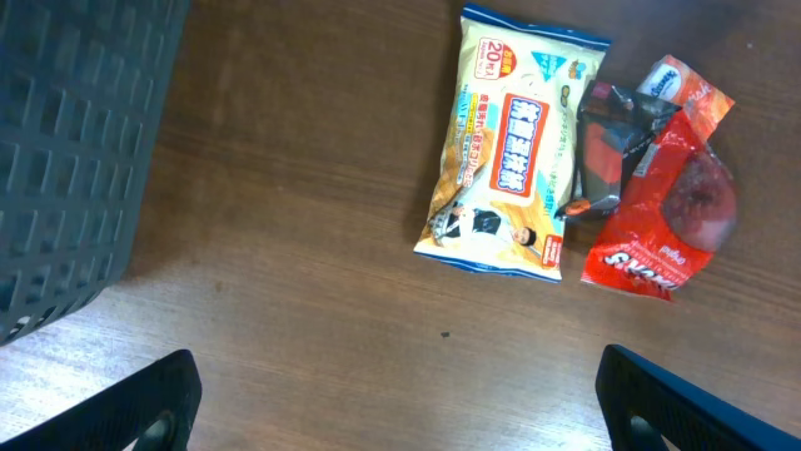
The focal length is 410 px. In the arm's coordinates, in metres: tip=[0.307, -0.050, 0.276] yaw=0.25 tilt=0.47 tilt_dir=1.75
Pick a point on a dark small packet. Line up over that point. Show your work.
Dark small packet: at (623, 117)
Going straight down, the gripper lands at: (391, 266)
Offset right in the picture ~ 0.206 m
Offset up in the picture ~ 0.134 m
Picture right, in the arm's axes = (cos(yaw), sin(yaw)) = (cos(0.25), sin(0.25)) = (0.969, 0.247)
Picture up, in the arm's axes = (-sin(yaw), cos(yaw)) = (-0.247, 0.969)
Move = offset right * picture right + offset up * picture up = 0.206 * (0.969, 0.247) + 0.134 * (-0.247, 0.969) = (0.167, 0.181) m
New position = tip + move = (0.307, -0.050) + (0.167, 0.181) = (0.474, 0.131) m
Distance to move = sqrt(0.167**2 + 0.181**2) = 0.246 m
Already lined up (within 0.02 m)? 0.246 >= 0.02, so no
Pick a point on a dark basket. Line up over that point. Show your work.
Dark basket: at (88, 49)
Going straight down, the gripper lands at: (391, 266)
Offset right in the picture ~ -0.189 m
Offset up in the picture ~ 0.143 m
Picture right, in the arm's axes = (cos(yaw), sin(yaw)) = (cos(0.25), sin(0.25)) = (0.969, 0.247)
Picture up, in the arm's axes = (-sin(yaw), cos(yaw)) = (-0.247, 0.969)
Move = offset right * picture right + offset up * picture up = -0.189 * (0.969, 0.247) + 0.143 * (-0.247, 0.969) = (-0.218, 0.092) m
New position = tip + move = (0.307, -0.050) + (-0.218, 0.092) = (0.089, 0.042) m
Distance to move = sqrt((-0.218)**2 + 0.092**2) = 0.237 m
Already lined up (within 0.02 m)? 0.237 >= 0.02, so no
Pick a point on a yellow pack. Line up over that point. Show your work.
Yellow pack: at (493, 231)
Going straight down, the gripper lands at: (391, 266)
Offset right in the picture ~ 0.088 m
Offset up in the picture ~ 0.032 m
Picture right, in the arm's axes = (cos(yaw), sin(yaw)) = (cos(0.25), sin(0.25)) = (0.969, 0.247)
Picture up, in the arm's axes = (-sin(yaw), cos(yaw)) = (-0.247, 0.969)
Move = offset right * picture right + offset up * picture up = 0.088 * (0.969, 0.247) + 0.032 * (-0.247, 0.969) = (0.077, 0.053) m
New position = tip + move = (0.307, -0.050) + (0.077, 0.053) = (0.384, 0.003) m
Distance to move = sqrt(0.077**2 + 0.053**2) = 0.093 m
Already lined up (within 0.02 m)? 0.093 >= 0.02, so no
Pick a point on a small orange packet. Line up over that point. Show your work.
Small orange packet: at (673, 83)
Going straight down, the gripper lands at: (391, 266)
Offset right in the picture ~ 0.249 m
Offset up in the picture ~ 0.164 m
Picture right, in the arm's axes = (cos(yaw), sin(yaw)) = (cos(0.25), sin(0.25)) = (0.969, 0.247)
Picture up, in the arm's axes = (-sin(yaw), cos(yaw)) = (-0.247, 0.969)
Move = offset right * picture right + offset up * picture up = 0.249 * (0.969, 0.247) + 0.164 * (-0.247, 0.969) = (0.201, 0.220) m
New position = tip + move = (0.307, -0.050) + (0.201, 0.220) = (0.508, 0.170) m
Distance to move = sqrt(0.201**2 + 0.220**2) = 0.298 m
Already lined up (within 0.02 m)? 0.298 >= 0.02, so no
